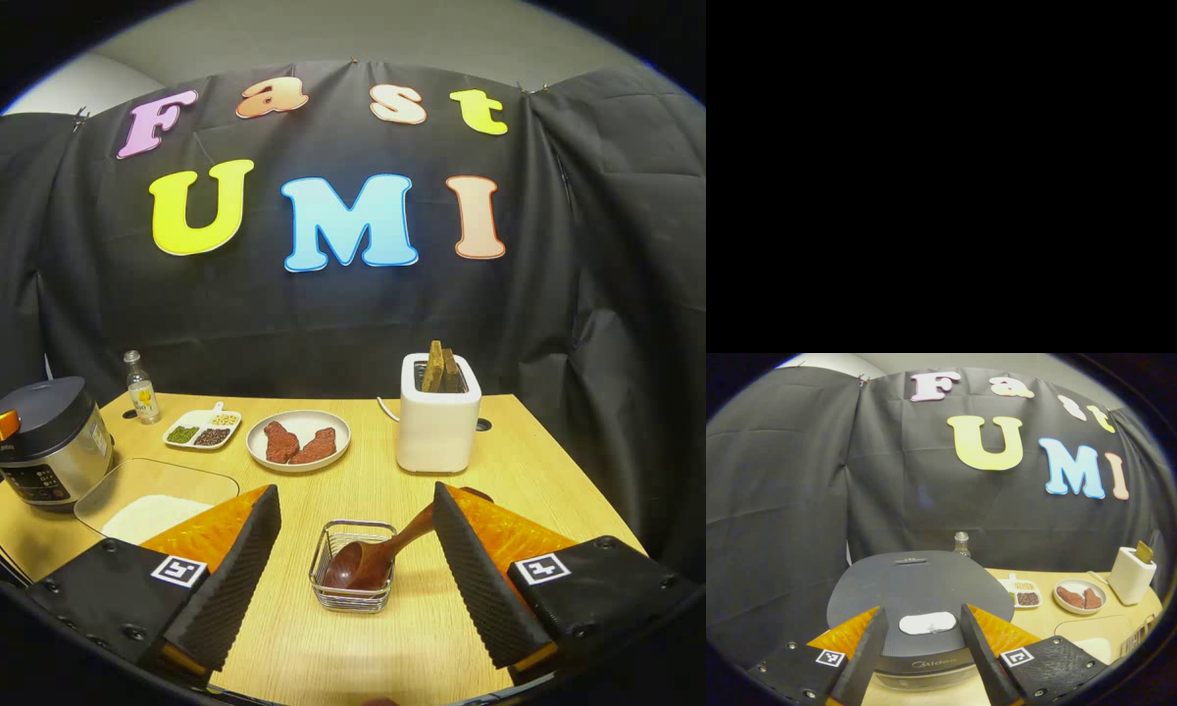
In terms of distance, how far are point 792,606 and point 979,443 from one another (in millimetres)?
1181

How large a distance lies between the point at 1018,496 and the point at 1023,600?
468 millimetres

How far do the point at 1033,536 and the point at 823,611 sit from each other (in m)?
1.10

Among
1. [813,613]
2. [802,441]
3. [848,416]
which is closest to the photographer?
[802,441]

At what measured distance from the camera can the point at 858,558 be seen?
2.973ft

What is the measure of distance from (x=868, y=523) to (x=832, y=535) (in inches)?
8.10

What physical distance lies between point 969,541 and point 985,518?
0.13 m

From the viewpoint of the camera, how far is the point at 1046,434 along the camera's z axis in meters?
0.59

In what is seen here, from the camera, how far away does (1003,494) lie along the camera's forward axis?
68.9 centimetres

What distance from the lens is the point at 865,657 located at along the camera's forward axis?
0.07 meters

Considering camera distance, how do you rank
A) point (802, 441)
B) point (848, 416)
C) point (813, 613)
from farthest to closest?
point (848, 416)
point (813, 613)
point (802, 441)

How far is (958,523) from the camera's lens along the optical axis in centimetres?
75.7

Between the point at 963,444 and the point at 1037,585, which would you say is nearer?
the point at 1037,585

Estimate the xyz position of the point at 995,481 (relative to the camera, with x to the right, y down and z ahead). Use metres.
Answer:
(0.233, -0.230, 0.682)

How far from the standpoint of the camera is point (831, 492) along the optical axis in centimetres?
71.1

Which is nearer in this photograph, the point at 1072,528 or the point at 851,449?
the point at 1072,528

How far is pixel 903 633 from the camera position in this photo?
130mm

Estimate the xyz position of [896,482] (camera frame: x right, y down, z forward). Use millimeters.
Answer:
(-206, -250, 765)

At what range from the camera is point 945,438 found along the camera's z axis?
0.69 meters

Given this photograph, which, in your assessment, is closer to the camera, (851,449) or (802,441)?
(802,441)

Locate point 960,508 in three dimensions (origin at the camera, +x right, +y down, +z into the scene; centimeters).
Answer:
(8.2, -10.6, 73.8)

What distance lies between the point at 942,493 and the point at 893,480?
9.69 inches

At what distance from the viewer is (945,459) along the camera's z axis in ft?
2.31
